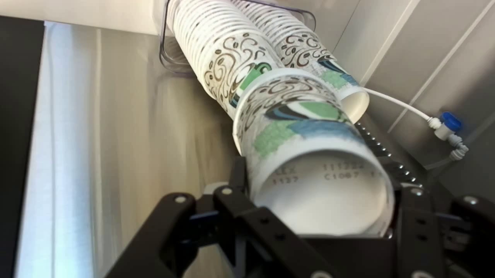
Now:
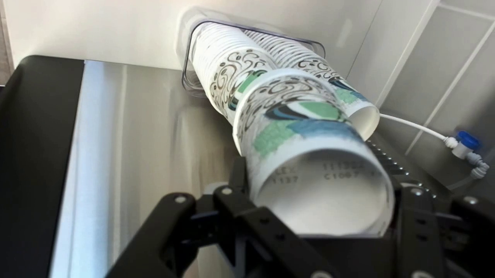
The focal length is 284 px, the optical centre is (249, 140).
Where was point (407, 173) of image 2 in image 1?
[389, 155]
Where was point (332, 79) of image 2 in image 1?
[321, 59]
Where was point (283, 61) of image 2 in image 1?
[270, 35]
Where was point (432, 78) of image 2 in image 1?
[424, 55]
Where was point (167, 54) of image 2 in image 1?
[142, 18]
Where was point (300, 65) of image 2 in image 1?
[288, 40]
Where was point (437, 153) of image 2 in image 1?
[419, 132]
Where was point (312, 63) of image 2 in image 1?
[301, 39]
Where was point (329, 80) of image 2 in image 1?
[318, 60]
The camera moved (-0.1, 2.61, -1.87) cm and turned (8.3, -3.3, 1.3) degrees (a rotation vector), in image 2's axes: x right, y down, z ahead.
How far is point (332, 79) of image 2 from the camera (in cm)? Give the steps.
Same point in image 1: (321, 59)
Lens distortion: small
Corrected for the turn = (321, 59) rotated by (-8.3, 3.3, -1.3) degrees = (335, 99)
Parallax in y = 99 - 79 = 20 px
Pixels from centre = 99 - 140 = -41 px
Depth = (focal length * move down - pixels from centre * move ahead) / parallax = (284 * 2.61 - (-41) * (-1.87)) / 20 = (741.24 - 76.67) / 20 = 664.57 / 20 = 33.2 cm
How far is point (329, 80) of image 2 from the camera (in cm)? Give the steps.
Same point in image 1: (318, 60)
Lens distortion: small
Corrected for the turn = (318, 60) rotated by (-8.3, 3.3, -1.3) degrees = (332, 100)
Parallax in y = 100 - 80 = 20 px
Pixels from centre = 100 - 140 = -40 px
Depth = (focal length * move down - pixels from centre * move ahead) / parallax = (284 * 2.61 - (-40) * (-1.87)) / 20 = (741.24 - 74.8) / 20 = 666.44 / 20 = 33.3 cm
